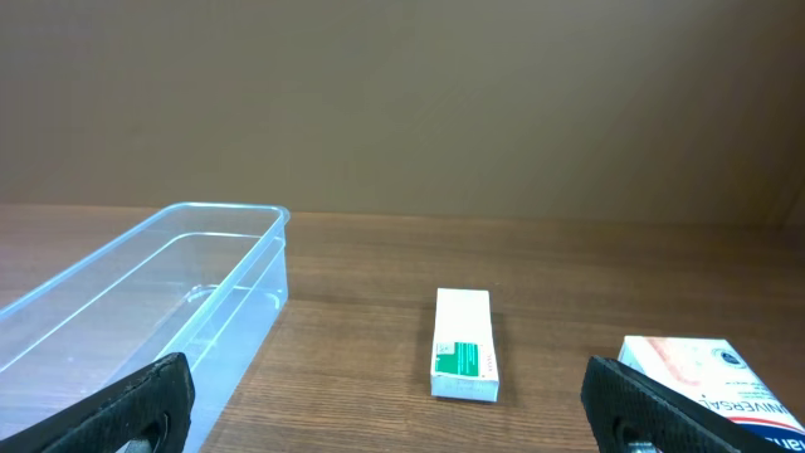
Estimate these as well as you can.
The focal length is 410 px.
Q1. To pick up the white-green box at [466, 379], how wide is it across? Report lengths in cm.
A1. 5.0 cm

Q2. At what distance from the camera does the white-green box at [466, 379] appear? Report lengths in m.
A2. 0.307 m

